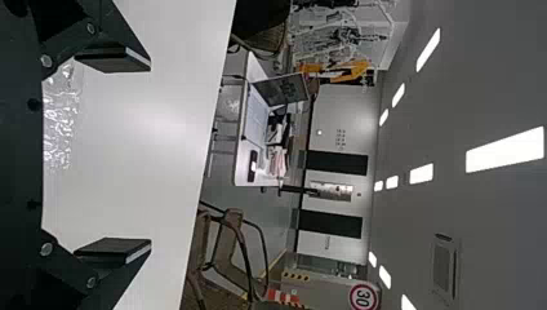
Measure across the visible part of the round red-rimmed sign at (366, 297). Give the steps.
True size ≈ 41.3 cm
Opposite edges: (350, 297), (377, 297)
Size in the image = 377 - 350 = 27 px
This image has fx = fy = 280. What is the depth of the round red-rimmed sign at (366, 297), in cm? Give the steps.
Depth = focal length · true size / size in the image = 280 · 41.3 / 27 = 428.3 cm
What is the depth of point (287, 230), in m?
8.666
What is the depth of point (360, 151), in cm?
913.7
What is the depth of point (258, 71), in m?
1.359
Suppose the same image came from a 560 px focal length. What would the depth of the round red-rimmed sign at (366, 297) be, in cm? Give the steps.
Depth = focal length · true size / size in the image = 560 · 41.3 / 27 = 856.6 cm
